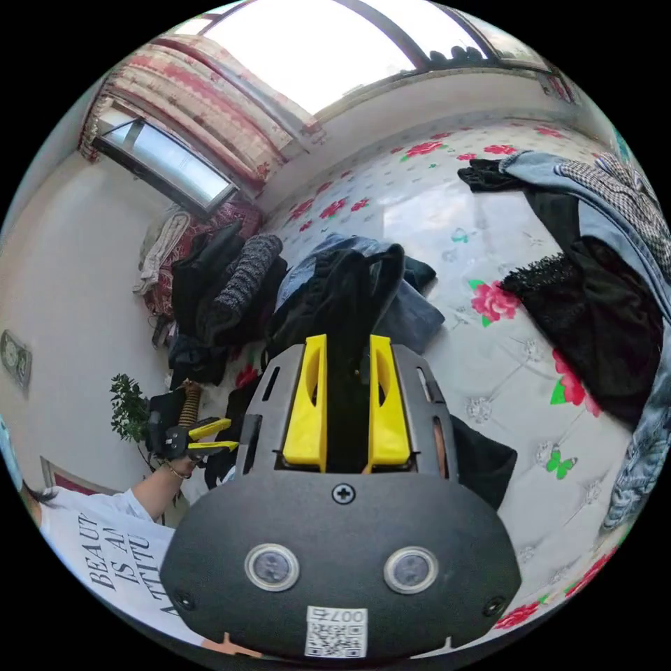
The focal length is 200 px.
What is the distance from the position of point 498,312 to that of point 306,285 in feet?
1.21

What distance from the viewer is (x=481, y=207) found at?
1.136 ft

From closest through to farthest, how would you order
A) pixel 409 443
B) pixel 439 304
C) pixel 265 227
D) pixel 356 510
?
pixel 356 510 < pixel 409 443 < pixel 439 304 < pixel 265 227

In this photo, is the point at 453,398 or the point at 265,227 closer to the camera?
the point at 453,398

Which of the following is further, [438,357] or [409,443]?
[438,357]

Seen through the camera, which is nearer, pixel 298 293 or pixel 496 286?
pixel 496 286

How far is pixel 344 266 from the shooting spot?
0.926ft

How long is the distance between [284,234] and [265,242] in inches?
25.91

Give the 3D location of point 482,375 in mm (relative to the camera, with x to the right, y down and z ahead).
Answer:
(218, 50, 245)

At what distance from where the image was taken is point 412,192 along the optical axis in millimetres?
529

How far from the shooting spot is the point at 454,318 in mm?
306

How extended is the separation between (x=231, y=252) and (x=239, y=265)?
0.152 ft

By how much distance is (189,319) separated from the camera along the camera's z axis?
1.752ft

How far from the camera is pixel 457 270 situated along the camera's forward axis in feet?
1.10

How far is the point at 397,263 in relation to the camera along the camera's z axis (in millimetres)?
276

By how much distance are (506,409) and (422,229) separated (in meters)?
0.45

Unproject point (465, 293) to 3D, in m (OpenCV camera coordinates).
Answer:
(0.236, -0.089, 0.309)

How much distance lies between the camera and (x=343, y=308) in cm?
28.1

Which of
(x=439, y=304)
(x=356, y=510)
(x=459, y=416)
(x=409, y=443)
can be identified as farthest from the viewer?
(x=439, y=304)

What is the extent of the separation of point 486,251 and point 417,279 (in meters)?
0.17

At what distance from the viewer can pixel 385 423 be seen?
6.8cm

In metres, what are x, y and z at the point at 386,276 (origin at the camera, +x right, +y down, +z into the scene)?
(0.076, -0.101, 0.285)

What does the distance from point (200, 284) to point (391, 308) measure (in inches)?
18.15
